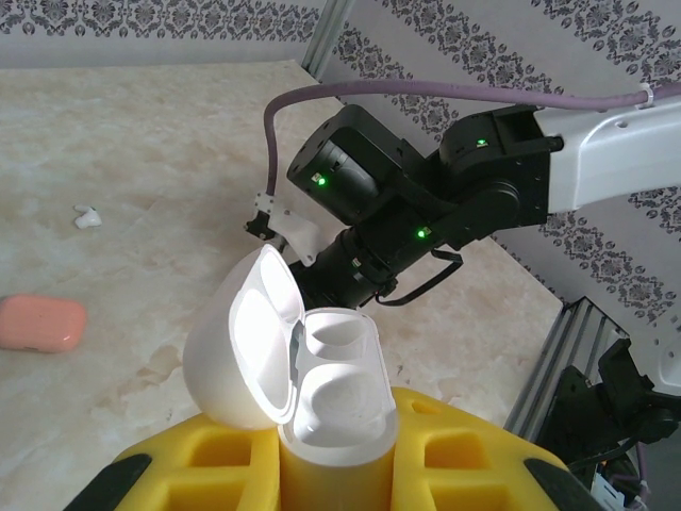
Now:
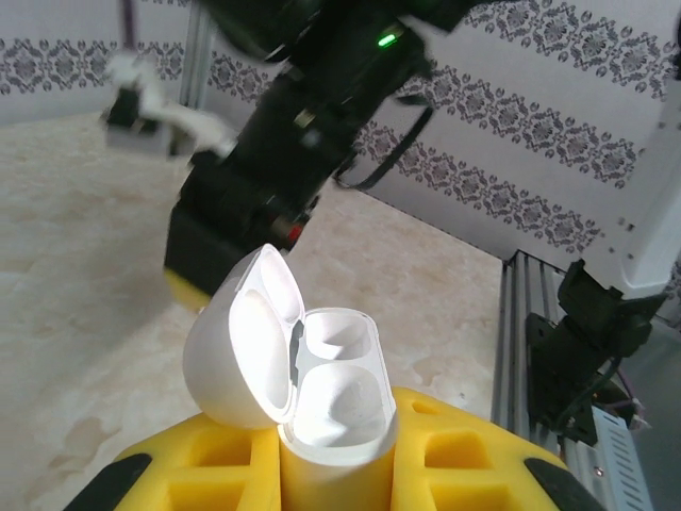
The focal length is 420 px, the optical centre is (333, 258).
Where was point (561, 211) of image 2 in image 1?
[643, 274]
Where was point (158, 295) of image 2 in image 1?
[241, 256]
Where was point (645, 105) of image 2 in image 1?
out of view
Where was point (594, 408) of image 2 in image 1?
[597, 475]
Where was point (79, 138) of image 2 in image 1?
[209, 89]
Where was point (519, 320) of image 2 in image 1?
[557, 369]
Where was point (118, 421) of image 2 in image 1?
hidden
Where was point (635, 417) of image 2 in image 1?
[637, 498]
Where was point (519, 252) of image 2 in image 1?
[585, 300]
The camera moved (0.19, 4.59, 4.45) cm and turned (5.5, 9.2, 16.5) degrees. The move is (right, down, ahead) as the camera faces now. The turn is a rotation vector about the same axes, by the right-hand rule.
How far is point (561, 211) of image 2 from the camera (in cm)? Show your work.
Match in image 1: (643, 274)
Lens distortion: small
Corrected for the turn = (643, 274) rotated by (-5.5, -9.2, -16.5) degrees = (548, 239)
Shift in y = 239 - 211 = 28 px
Pixels from centre = 239 - 258 = -19 px
Depth = (focal length · move down - pixels from centre · move ahead) / shift = (420 · 4.59 - (-19) · 4.45) / 28 = (1927.8 - (-84.55)) / 28 = 2012.35 / 28 = 71.9 cm
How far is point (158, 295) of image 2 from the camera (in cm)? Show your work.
Match in image 1: (241, 256)
Lens distortion: small
Corrected for the turn = (241, 256) rotated by (-5.5, -9.2, -16.5) degrees = (176, 335)
Shift in y = 335 - 295 = 40 px
Pixels from centre = 335 - 258 = 77 px
Depth = (focal length · move down - pixels from centre · move ahead) / shift = (420 · 4.59 - 77 · 4.45) / 40 = (1927.8 - 342.65) / 40 = 1585.15 / 40 = 39.6 cm
